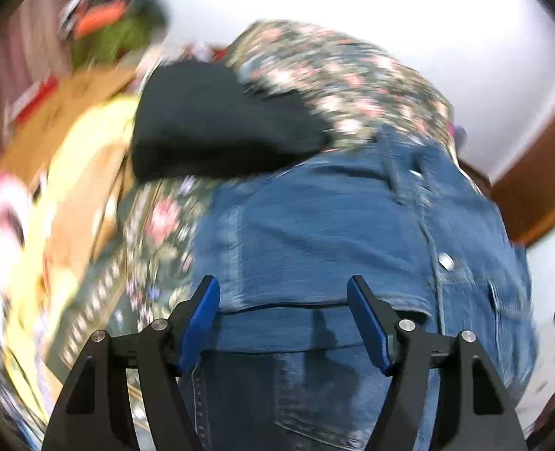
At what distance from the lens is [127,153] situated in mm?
278

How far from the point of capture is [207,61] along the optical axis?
1.110ft

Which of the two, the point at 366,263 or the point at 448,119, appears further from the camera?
the point at 448,119

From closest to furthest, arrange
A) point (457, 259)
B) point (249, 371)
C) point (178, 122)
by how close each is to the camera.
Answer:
point (249, 371) → point (457, 259) → point (178, 122)

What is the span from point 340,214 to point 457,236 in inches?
6.23

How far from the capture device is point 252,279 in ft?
0.64

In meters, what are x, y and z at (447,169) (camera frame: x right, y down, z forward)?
(0.255, -0.084, 0.265)

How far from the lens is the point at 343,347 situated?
15.3 cm

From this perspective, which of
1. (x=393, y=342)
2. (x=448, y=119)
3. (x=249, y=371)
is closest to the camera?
(x=393, y=342)

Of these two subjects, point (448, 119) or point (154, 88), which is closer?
point (154, 88)

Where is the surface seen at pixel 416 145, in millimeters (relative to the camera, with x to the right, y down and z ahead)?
(195, -112, 264)

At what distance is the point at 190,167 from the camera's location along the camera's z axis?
281 mm

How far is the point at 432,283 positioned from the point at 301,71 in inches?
19.90

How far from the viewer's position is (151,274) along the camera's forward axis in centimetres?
23.8

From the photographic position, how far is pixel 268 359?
14.9cm

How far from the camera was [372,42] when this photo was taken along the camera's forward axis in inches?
37.20

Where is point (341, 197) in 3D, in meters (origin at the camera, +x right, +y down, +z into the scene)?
(0.074, -0.032, 0.254)

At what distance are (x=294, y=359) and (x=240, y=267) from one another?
0.09 metres

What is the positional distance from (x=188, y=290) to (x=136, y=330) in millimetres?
86

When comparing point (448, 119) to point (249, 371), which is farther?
point (448, 119)

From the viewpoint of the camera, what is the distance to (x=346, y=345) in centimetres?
15.4

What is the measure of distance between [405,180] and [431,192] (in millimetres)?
52

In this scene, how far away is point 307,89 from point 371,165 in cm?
27.7
